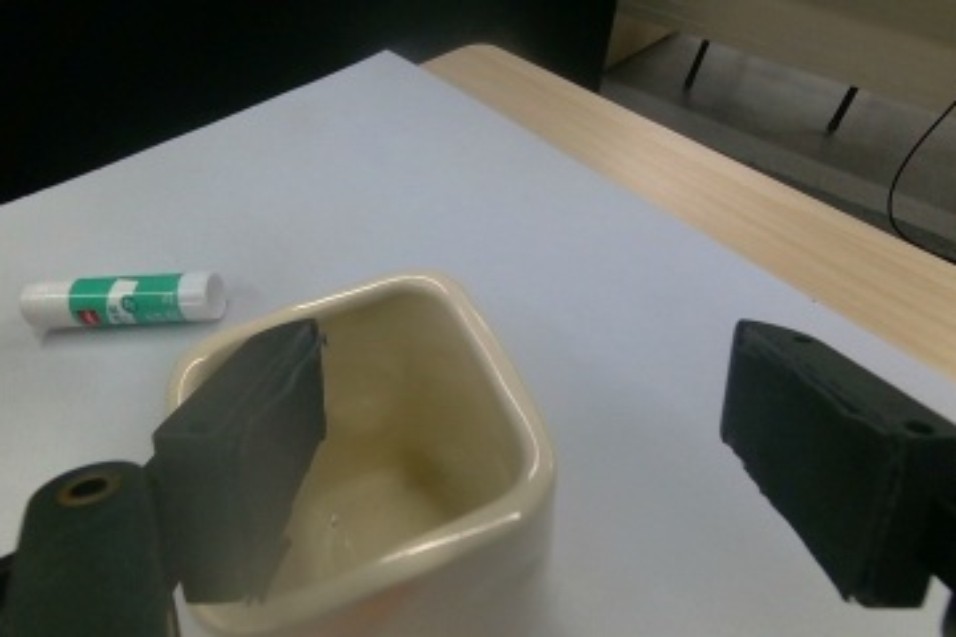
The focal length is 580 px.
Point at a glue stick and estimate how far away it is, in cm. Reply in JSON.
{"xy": [99, 301], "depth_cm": 28.8}
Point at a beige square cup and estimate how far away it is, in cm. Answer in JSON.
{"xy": [383, 579], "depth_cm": 10.8}
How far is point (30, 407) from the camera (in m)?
0.276
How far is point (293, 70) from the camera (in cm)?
73.3
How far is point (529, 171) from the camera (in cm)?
36.8
